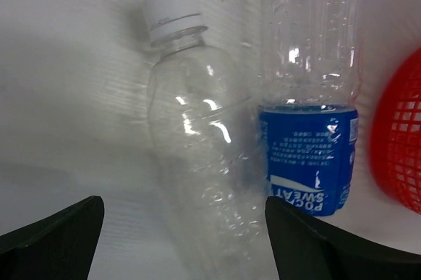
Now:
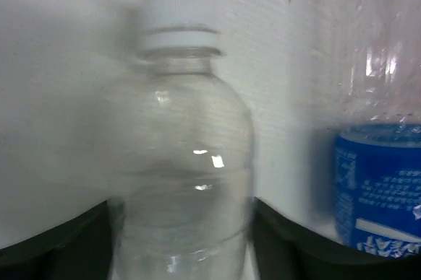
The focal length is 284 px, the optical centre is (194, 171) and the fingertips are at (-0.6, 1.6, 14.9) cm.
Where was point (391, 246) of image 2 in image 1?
[294, 196]
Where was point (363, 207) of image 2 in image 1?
[273, 164]
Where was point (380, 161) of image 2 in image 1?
[281, 125]
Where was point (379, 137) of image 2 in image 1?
[283, 108]
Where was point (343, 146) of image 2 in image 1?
[262, 117]
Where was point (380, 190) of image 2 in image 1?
[283, 149]
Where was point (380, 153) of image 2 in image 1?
[281, 119]
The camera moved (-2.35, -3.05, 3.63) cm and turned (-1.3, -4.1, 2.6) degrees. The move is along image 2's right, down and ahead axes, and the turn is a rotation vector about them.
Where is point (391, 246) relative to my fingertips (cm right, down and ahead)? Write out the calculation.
Same point in image 1: (294, 196)
Lens distortion: small
With the camera's turn undone = (294, 196) rotated by (1.3, 4.1, -2.6) degrees = (318, 185)
Disparity in x = 318 − 391 = -73 px
Pixels from centre = 318 − 194 = 124 px
Depth = (focal length × move right − pixels from centre × move ahead) / disparity = (284 × (-2.35) − 124 × 3.63) / (-73) = (-667.4 − 450.12) / (-73) = -1117.52 / (-73) = 15.3 cm
Right of the camera ≈ 10.8 cm
Down from the camera ≈ 4.1 cm
From the fingertips = (right, down, depth) − fingertips = (10.8, 4.1, 15.3) − (-0.6, 1.6, 14.9) = (11.4, 2.5, 0.4) cm
Would closing now pinch that exact spot? no
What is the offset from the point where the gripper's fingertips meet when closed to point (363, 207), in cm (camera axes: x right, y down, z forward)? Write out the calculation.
Same point in image 1: (273, 164)
Lens distortion: small
With the camera's turn undone = (273, 164) rotated by (1.3, 4.1, -2.6) degrees = (295, 153)
Disparity in x = 295 − 363 = -68 px
Pixels from centre = 295 − 194 = 101 px
Depth = (focal length × move right − pixels from centre × move ahead) / disparity = (284 × (-2.35) − 101 × 3.63) / (-68) = (-667.4 − 366.63) / (-68) = -1034.03 / (-68) = 15.2 cm
Right of the camera = (x − centre x) × depth / focal length = (363 − 194) × 15.2 / 284 = 9.0 cm
Down from the camera = (y − centre y) × depth / focal length = (207 − 171) × 15.2 / 284 = 1.9 cm
From the fingertips = (right, down, depth) − fingertips = (9.0, 1.9, 15.2) − (-0.6, 1.6, 14.9) = (9.6, 0.3, 0.3) cm
Would closing now pinch that exact spot? no
